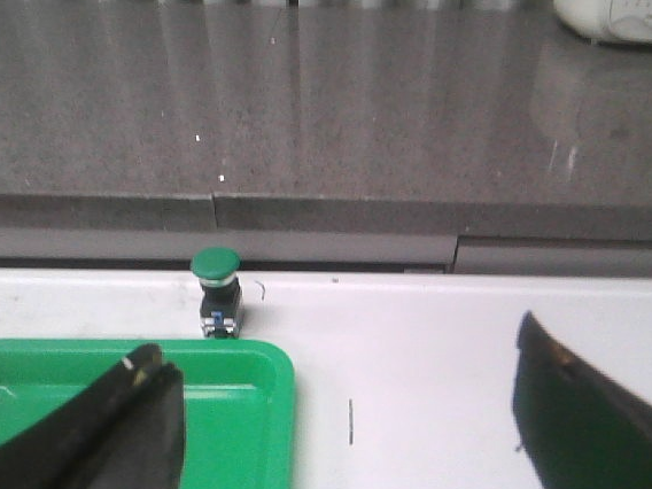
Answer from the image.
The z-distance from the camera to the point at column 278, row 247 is 54.8 cm.
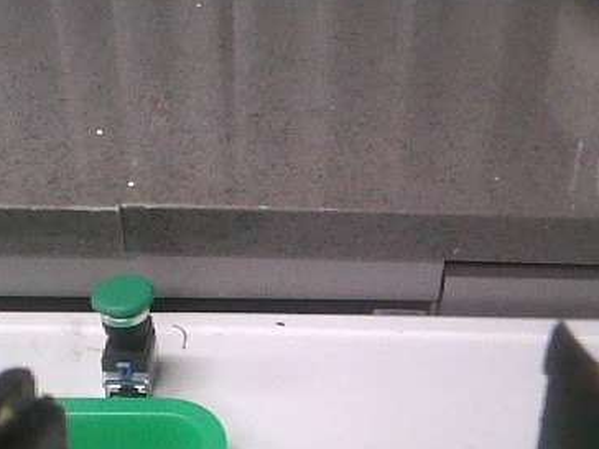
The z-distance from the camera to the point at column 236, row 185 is 57.2 cm.
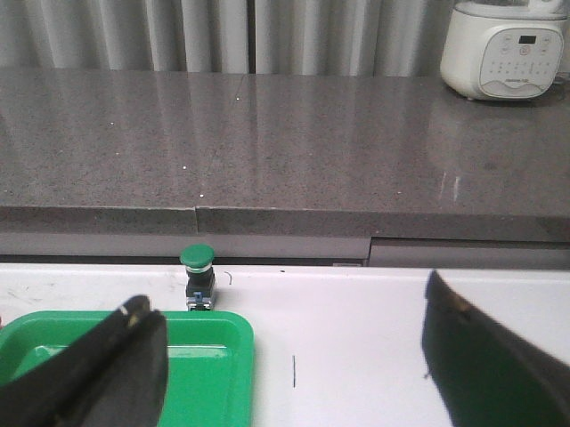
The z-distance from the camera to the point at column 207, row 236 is 57.7 cm.
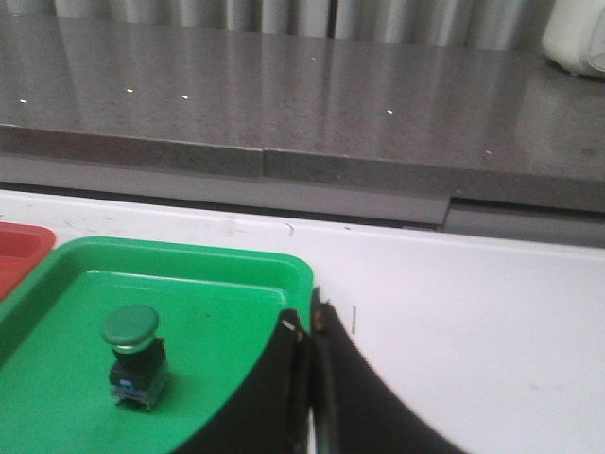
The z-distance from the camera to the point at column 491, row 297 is 47.7 cm.
